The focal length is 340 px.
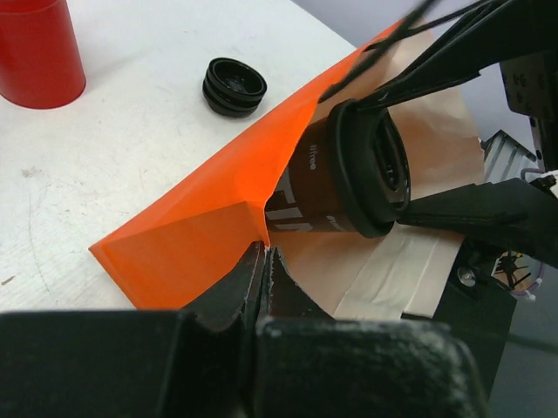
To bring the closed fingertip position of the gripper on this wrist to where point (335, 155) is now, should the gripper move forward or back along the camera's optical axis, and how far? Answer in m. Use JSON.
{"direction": "forward", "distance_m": 0.042}

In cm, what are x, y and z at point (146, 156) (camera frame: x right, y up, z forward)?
(-17.2, 7.4, 44.9)

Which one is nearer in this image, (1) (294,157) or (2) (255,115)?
(1) (294,157)

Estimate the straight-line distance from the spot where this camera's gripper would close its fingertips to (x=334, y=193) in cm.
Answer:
6.8

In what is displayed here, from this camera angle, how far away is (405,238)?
9.08 inches

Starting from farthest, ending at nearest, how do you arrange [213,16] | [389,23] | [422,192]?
[389,23]
[213,16]
[422,192]

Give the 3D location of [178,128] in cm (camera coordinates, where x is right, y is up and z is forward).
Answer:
(-14.0, 12.0, 48.4)

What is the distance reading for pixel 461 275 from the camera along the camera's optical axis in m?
0.49

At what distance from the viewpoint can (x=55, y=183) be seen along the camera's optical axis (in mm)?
397

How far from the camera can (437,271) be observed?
209 mm

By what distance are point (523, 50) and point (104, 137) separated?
45.1cm

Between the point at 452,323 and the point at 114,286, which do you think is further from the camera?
the point at 452,323

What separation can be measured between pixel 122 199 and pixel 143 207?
1.03 inches

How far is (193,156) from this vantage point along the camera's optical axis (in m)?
0.47

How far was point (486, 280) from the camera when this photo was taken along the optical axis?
50.5 cm

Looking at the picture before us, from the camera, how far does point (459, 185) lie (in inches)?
10.37

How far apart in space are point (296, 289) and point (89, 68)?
0.54m

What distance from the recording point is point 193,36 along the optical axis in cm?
58.8

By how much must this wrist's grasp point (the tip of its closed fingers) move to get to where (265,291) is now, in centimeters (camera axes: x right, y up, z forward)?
(0.2, -0.4, -5.7)

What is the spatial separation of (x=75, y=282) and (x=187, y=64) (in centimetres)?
37.6

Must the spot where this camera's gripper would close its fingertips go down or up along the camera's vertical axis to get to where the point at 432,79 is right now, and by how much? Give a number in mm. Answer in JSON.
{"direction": "up", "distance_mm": 81}

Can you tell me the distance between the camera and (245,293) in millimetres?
90

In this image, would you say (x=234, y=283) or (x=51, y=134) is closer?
(x=234, y=283)

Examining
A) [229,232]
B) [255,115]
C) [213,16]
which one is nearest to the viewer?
[229,232]

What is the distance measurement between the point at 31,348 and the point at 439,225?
0.21m

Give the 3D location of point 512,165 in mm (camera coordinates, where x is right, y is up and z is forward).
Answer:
(466, 95, 672)

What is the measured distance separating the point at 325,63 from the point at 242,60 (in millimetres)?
168
